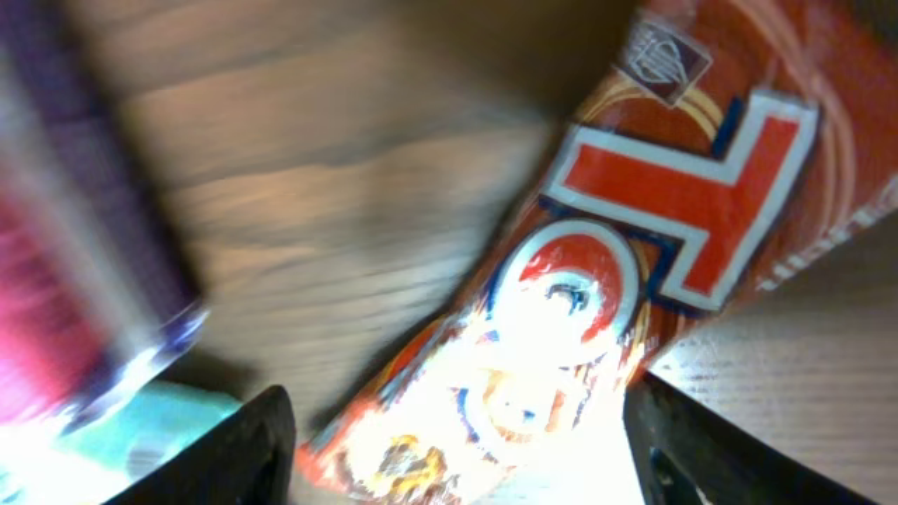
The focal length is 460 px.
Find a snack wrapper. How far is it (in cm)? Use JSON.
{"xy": [721, 173], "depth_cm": 7.8}
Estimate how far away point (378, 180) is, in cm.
10.5
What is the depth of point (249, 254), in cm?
12.9
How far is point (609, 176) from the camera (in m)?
0.083
